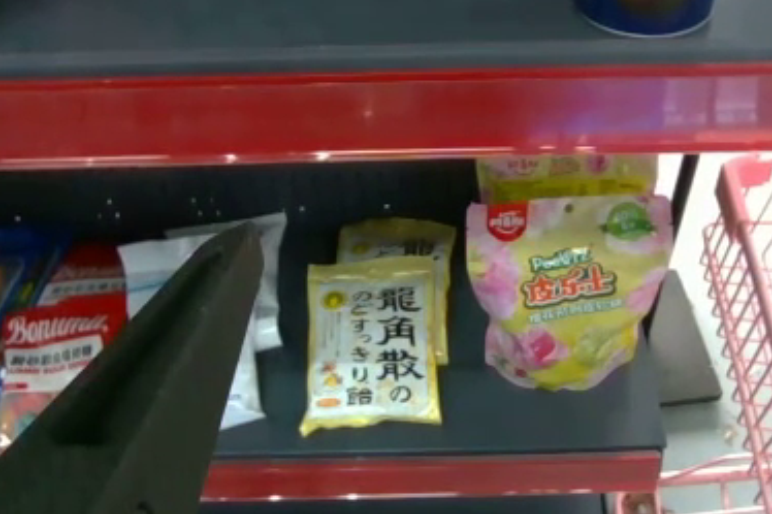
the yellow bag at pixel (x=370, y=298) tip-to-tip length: 7 inches
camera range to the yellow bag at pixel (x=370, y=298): 28 inches
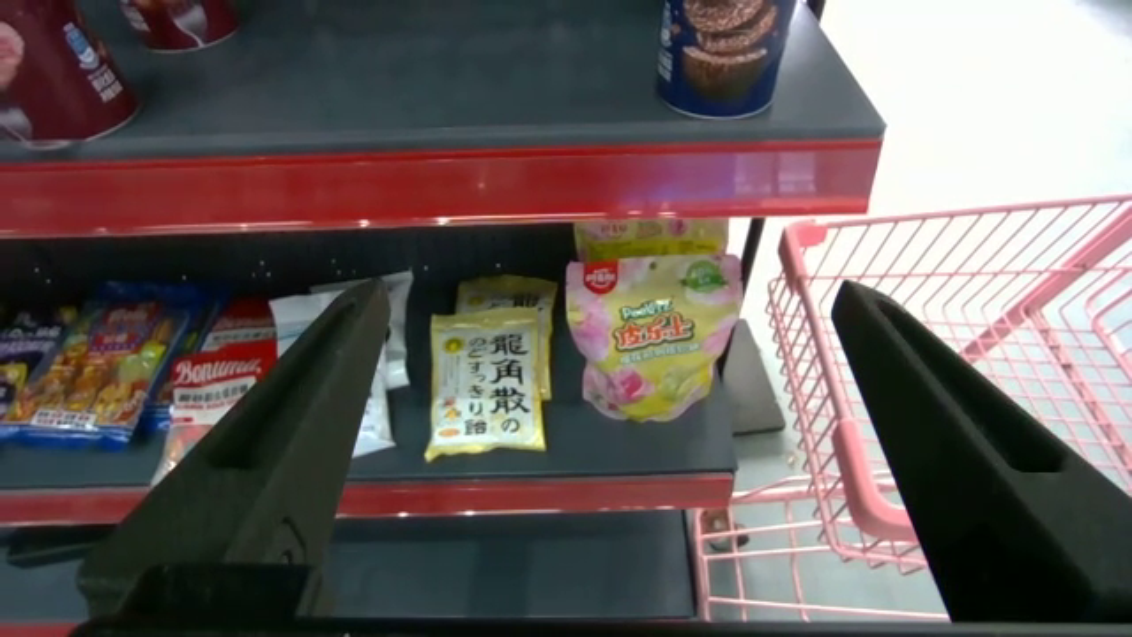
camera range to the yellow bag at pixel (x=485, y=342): 28 inches
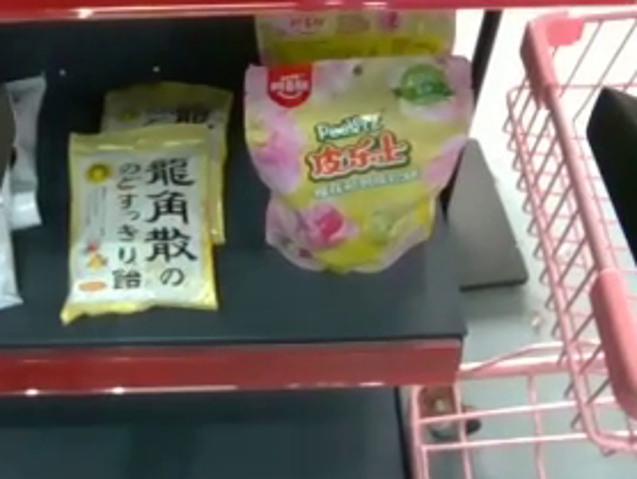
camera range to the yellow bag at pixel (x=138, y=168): 28 inches
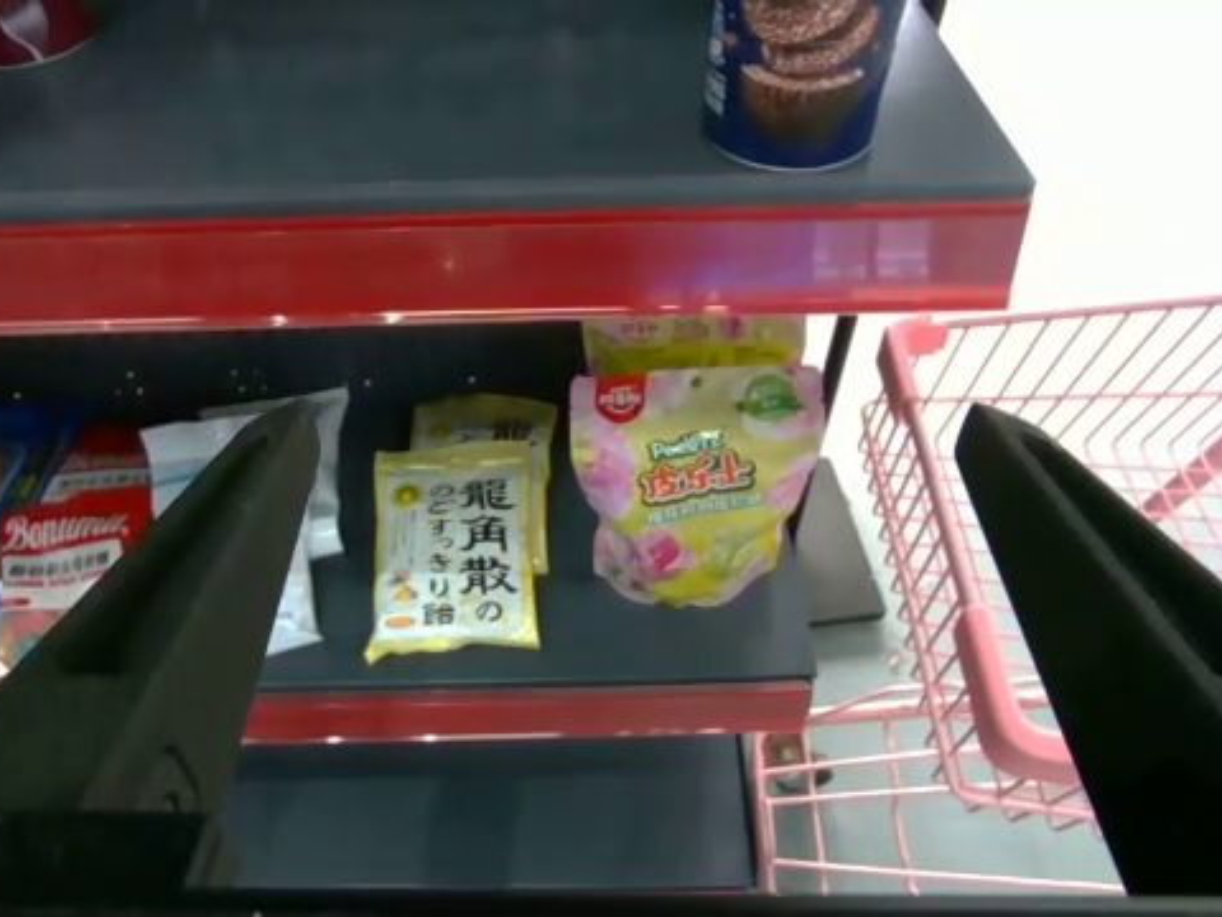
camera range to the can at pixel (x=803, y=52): 11 inches
